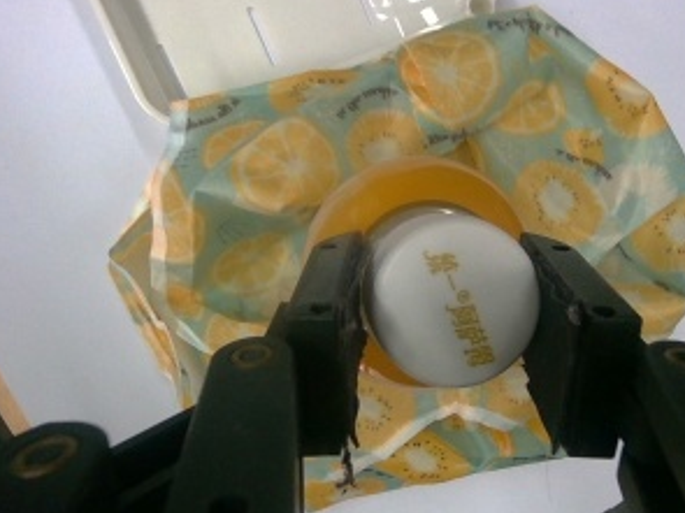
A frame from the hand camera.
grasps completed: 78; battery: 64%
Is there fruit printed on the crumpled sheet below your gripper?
Yes, there is.

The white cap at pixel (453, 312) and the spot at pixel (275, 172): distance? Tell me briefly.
Somewhere around 14.3 cm.

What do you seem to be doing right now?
Gripping a capped bottle

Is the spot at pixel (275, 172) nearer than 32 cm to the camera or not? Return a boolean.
true

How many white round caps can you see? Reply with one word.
One

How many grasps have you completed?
I have completed 78 grasps.

